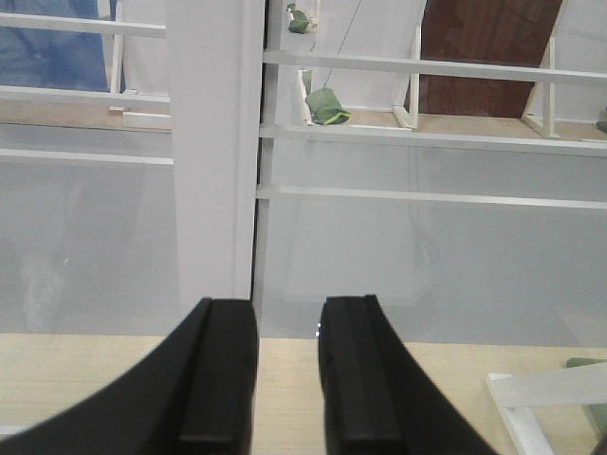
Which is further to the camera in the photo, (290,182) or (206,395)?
(290,182)

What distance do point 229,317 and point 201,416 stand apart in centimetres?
3.1

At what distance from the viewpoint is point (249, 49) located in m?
0.375

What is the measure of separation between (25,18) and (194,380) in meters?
0.425

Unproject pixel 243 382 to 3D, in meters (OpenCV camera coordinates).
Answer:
(-0.009, 0.032, 0.086)

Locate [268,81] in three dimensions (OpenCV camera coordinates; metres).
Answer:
(-0.019, -0.115, 0.429)

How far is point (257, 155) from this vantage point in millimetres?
441

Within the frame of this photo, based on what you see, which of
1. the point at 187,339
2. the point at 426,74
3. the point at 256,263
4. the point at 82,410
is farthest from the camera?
the point at 256,263

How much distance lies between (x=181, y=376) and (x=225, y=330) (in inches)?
0.78

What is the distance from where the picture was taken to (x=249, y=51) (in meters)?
0.376

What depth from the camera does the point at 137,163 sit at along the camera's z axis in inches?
19.81

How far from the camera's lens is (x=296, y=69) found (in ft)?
1.439

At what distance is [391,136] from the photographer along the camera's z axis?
0.448 m

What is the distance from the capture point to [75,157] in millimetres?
474

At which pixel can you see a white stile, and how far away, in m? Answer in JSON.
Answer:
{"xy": [213, 142], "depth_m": 0.411}

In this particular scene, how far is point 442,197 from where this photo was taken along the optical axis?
0.482m

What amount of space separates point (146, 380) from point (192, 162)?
352mm

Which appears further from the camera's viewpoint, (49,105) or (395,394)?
(49,105)
